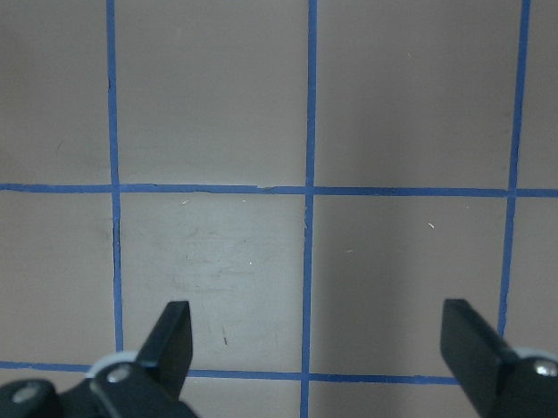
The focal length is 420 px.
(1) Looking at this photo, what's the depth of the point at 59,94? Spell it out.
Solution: Five hundred twelve millimetres.
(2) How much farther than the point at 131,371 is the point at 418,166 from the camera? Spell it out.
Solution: Three hundred ninety-six millimetres.
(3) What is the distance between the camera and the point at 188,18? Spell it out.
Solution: Four hundred ninety-three millimetres.
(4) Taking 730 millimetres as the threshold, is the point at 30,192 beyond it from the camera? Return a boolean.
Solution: False
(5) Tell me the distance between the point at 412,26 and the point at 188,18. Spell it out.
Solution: Two hundred sixty-two millimetres.
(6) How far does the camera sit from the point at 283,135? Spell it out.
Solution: Five hundred two millimetres.
